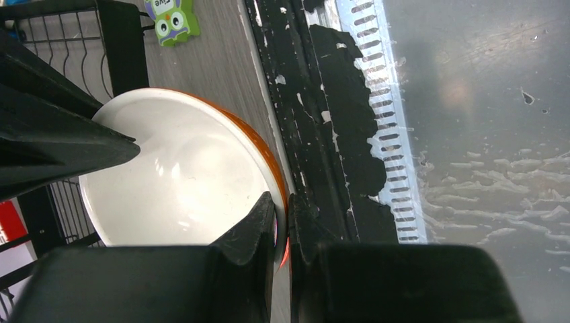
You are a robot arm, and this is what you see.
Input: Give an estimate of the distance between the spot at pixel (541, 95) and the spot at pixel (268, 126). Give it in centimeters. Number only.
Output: 24.6
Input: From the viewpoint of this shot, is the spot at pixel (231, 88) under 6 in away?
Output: nope
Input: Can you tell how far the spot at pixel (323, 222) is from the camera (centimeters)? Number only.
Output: 34.1
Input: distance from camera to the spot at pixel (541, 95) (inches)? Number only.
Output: 8.9
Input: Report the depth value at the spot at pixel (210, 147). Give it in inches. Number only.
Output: 6.7
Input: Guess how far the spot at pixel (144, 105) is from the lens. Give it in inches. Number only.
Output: 5.4
